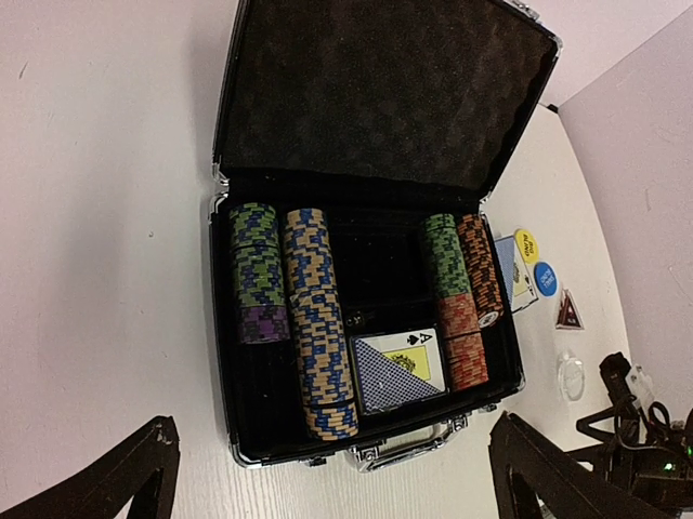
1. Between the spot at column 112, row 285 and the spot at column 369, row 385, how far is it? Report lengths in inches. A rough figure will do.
Best guess: 9 inches.
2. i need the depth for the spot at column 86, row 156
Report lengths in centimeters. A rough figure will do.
27 centimeters or so.
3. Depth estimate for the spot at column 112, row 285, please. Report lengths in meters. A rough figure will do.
Roughly 0.25 meters.
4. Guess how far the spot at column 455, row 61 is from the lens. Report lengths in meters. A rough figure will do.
0.28 meters from the camera.
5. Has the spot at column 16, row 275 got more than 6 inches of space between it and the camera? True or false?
true
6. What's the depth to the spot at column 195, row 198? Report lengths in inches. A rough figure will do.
The spot at column 195, row 198 sits about 12 inches away.
